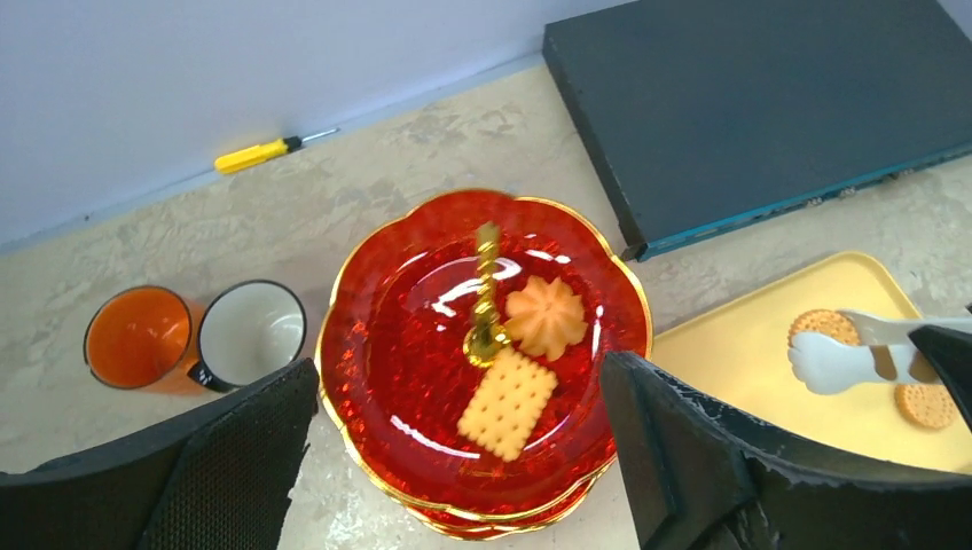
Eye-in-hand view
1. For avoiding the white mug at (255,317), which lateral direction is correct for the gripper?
right
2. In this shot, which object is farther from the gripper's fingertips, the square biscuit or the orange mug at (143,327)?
the orange mug
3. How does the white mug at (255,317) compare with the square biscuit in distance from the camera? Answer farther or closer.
farther
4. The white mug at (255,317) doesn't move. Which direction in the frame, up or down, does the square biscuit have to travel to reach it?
up
